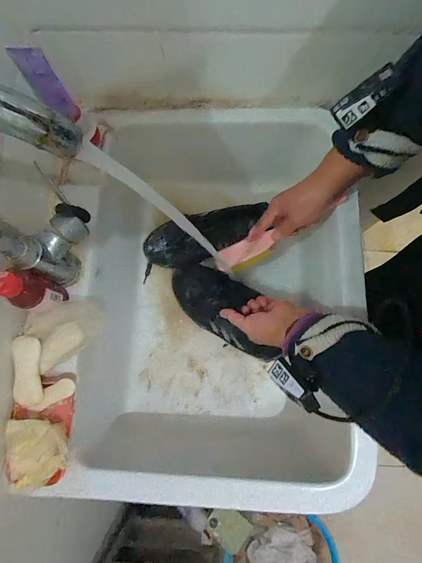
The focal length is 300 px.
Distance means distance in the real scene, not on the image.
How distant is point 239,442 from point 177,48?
2.031 feet

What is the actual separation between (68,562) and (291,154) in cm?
100.6

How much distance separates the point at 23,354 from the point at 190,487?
27.4cm

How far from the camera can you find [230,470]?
0.492m

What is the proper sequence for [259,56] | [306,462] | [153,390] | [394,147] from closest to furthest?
[394,147], [259,56], [306,462], [153,390]

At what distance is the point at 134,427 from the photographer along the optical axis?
1.726 ft

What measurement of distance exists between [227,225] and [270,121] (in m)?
0.182

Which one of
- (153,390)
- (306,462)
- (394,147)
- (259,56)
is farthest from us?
(153,390)

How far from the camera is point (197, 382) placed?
0.575 metres

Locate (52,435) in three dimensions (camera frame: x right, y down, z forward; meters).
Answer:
(-0.195, 0.190, 0.374)

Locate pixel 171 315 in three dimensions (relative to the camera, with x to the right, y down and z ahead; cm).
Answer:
(-8.0, 6.8, 61.4)

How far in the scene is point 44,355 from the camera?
402 mm

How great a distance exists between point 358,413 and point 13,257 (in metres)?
0.421

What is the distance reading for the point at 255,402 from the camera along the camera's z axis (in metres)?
0.559

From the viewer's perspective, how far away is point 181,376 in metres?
0.578

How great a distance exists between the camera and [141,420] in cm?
53.6

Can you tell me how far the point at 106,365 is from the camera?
21.91 inches

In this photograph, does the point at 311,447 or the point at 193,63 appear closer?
the point at 193,63

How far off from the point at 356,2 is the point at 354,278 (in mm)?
340

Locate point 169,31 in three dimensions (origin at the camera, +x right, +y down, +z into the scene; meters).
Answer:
(-0.055, -0.329, 0.402)

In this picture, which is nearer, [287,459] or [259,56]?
[259,56]

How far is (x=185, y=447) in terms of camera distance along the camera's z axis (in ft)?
1.696
